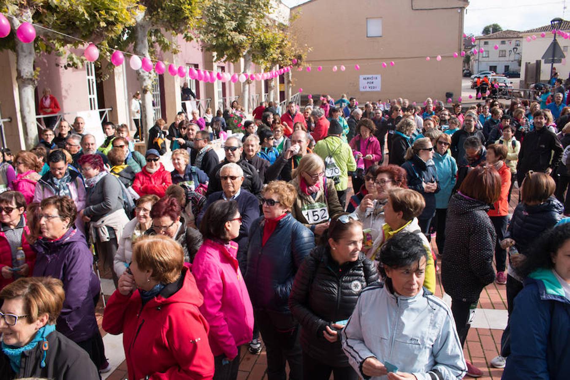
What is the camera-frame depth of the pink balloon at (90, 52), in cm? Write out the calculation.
Edges: (91, 43), (91, 62)
True span across the line of sight ≈ 31.0 cm
Span in the image = 62 - 43 = 19 px
Focal length ≈ 460 px
Depth = focal length * true span / span in the image = 460 * 31.0 / 19 = 750.5 cm
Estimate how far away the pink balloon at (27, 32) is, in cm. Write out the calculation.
Edges: (26, 21), (26, 43)
True span across the line of sight ≈ 28.6 cm
Span in the image = 43 - 21 = 22 px
Depth = focal length * true span / span in the image = 460 * 28.6 / 22 = 598.0 cm
